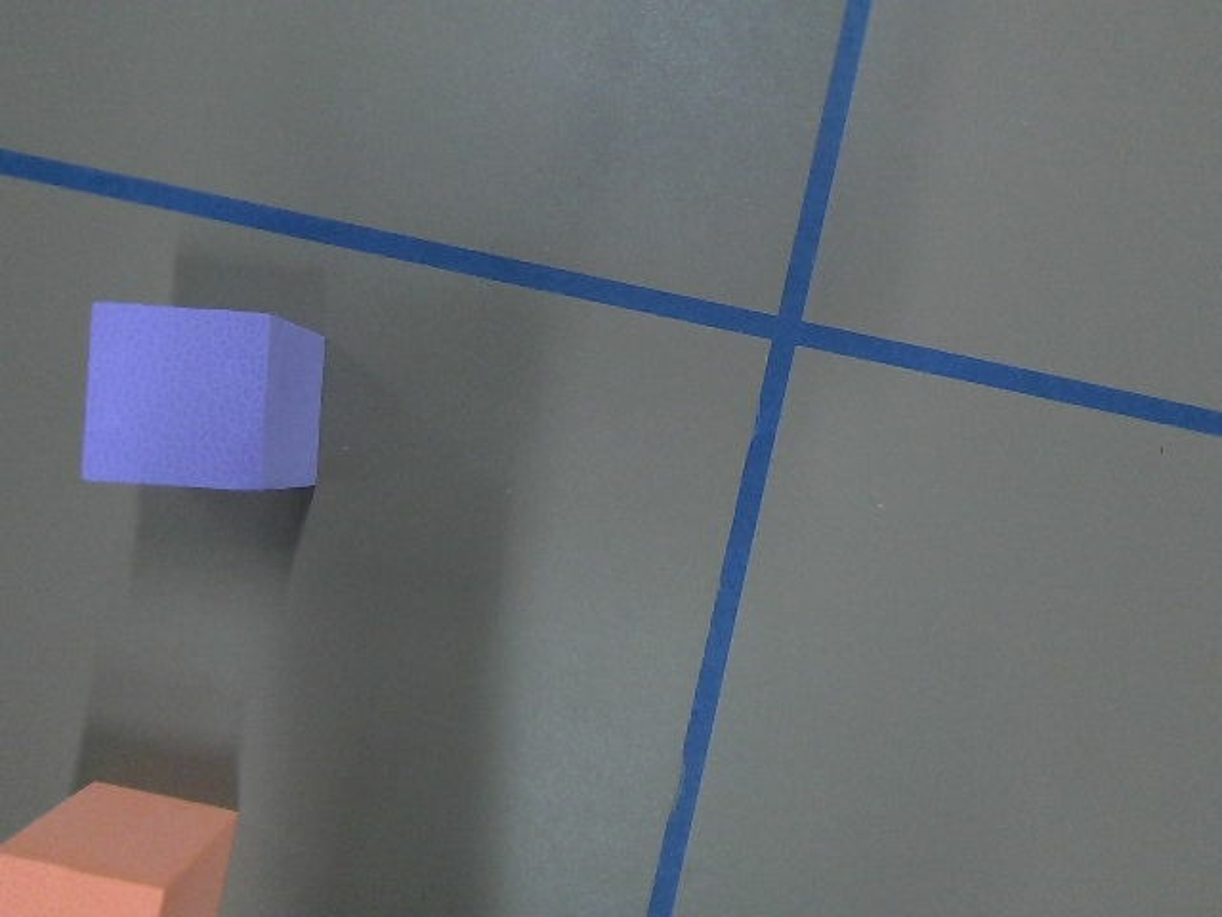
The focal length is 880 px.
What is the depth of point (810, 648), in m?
0.370
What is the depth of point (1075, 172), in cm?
36.9
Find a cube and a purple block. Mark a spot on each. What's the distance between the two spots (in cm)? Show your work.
Cube: pixel (117, 851), depth ≈ 31.7 cm
Purple block: pixel (205, 396), depth ≈ 30.1 cm
Gap in the image plane ≈ 16.8 cm
Depth gap = 31.7 - 30.1 = 1.6 cm
Distance = √(gap in the image plane² + depth gap²) = √(16.8² + 1.6²) = 16.9 cm
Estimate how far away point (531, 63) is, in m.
0.362
